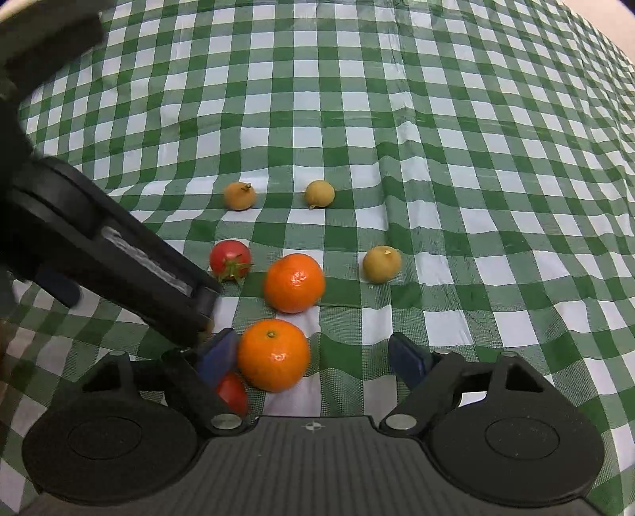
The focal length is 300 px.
[request] what depth is the surface at (311, 260) at
I need it in cm. Answer in JSON.
[reply] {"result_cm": 18.7}
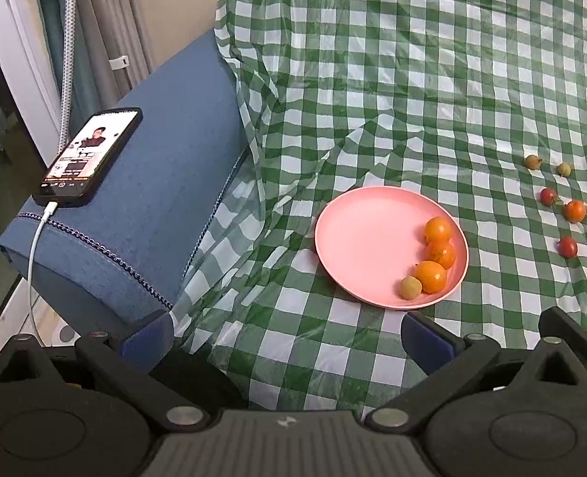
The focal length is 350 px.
[request] what depth is the surface at (350, 3) at
I need it in cm. Answer in JSON.
[reply] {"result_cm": 57.4}
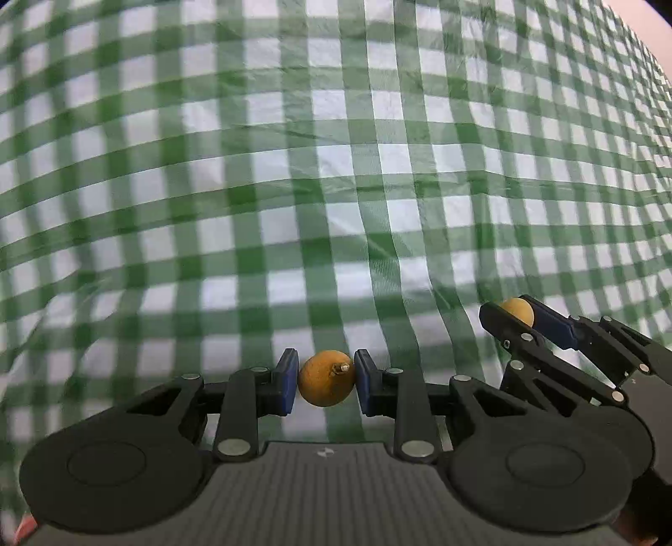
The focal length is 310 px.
[request] what depth is the surface at (422, 398) at
I need it in cm. Answer in JSON.
[reply] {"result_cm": 8.1}
